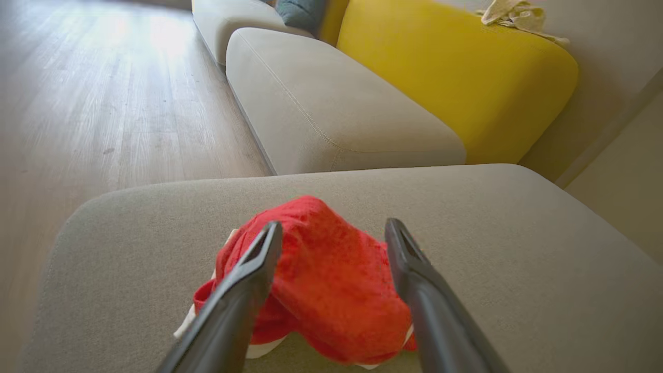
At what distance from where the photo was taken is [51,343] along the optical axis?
0.632 ft

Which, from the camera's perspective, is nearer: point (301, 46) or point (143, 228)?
point (143, 228)

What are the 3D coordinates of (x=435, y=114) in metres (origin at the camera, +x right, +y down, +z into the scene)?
(0.351, -0.239, 0.856)

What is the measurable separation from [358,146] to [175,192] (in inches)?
14.68

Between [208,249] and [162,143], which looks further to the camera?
[162,143]

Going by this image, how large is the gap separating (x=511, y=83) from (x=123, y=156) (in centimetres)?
117.5

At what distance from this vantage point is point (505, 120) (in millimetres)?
712

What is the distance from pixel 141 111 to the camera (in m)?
1.006

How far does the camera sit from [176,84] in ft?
4.047

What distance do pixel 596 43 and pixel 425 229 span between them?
805 mm

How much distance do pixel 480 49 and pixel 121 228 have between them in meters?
0.922

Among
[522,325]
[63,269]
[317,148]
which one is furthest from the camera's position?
[317,148]

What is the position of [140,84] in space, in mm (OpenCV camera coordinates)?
(-879, -467, 1150)

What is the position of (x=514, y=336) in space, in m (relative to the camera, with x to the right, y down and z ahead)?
(0.208, 0.171, 0.283)

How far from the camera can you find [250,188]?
13.86 inches

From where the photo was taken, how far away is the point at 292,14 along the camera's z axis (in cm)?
130.2

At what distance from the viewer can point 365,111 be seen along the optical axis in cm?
66.8

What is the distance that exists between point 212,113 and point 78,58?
0.774 m

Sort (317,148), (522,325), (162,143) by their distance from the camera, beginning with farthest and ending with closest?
(162,143) → (317,148) → (522,325)

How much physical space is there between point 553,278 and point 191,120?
120.4cm

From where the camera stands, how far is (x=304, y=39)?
1.118 metres

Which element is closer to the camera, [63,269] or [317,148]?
[63,269]

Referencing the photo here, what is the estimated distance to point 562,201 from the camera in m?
0.577
